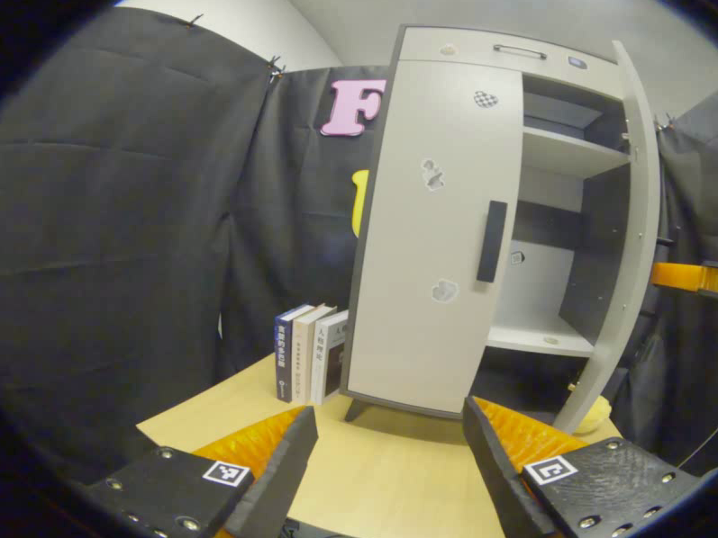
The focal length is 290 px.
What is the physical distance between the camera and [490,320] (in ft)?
1.710

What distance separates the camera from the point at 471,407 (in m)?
0.130

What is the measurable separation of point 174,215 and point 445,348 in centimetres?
107.7

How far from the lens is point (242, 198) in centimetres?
119.5

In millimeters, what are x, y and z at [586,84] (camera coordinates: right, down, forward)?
(494, -479, 353)

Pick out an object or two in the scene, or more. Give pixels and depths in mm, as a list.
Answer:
- shoe cabinet (442, 234): 529 mm

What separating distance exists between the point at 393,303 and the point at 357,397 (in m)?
0.301

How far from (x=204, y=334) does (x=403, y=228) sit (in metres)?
1.066

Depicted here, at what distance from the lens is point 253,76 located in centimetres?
106.2

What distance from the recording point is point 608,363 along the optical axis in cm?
38.5

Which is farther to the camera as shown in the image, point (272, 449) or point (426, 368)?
point (426, 368)

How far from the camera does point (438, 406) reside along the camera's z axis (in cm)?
59.2

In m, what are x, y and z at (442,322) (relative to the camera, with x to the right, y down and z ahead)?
(0.168, 0.124, 0.556)

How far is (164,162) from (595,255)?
1467mm

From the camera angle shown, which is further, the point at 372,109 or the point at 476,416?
the point at 372,109

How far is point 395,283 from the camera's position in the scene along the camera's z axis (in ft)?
1.888

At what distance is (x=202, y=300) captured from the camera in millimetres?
1115

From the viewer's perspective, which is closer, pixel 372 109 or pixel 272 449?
pixel 272 449
